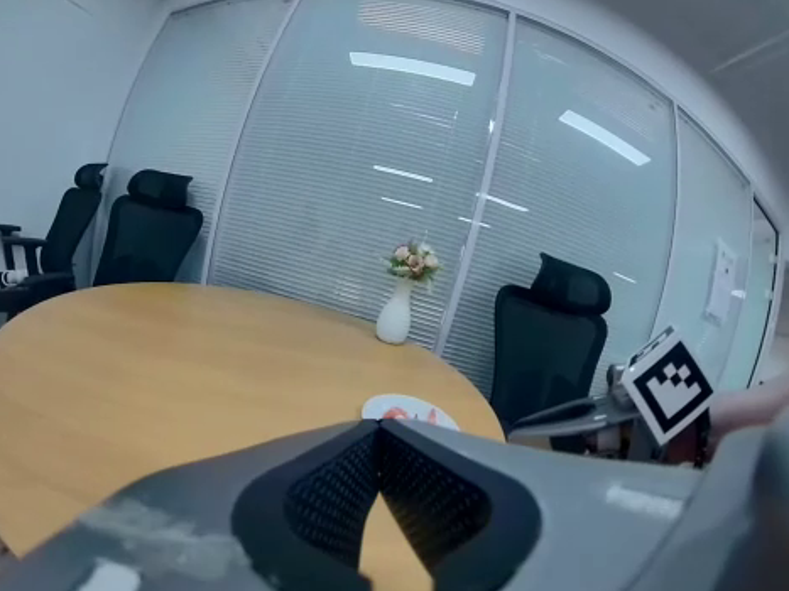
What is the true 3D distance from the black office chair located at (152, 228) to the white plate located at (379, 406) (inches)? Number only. 47.9
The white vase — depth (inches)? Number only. 29.0
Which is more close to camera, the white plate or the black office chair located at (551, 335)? white plate
